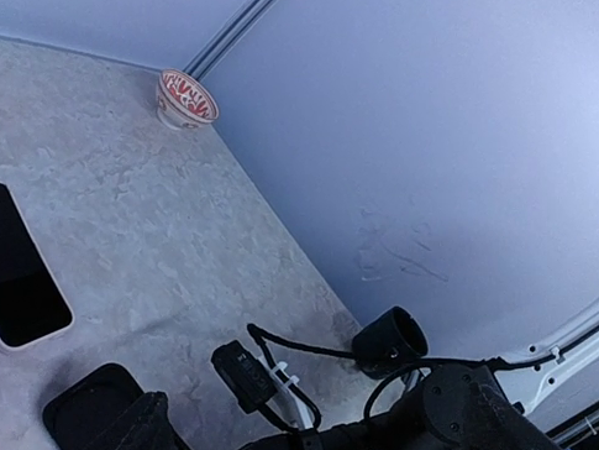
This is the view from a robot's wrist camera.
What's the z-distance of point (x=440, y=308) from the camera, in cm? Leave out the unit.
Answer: 73.3
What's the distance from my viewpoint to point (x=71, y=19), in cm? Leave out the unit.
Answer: 53.6
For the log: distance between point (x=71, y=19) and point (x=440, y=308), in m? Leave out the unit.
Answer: 0.765
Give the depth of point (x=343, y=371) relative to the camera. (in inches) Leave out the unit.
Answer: 23.2
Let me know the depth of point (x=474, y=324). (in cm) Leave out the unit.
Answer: 70.8
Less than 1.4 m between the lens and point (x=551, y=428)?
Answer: Yes
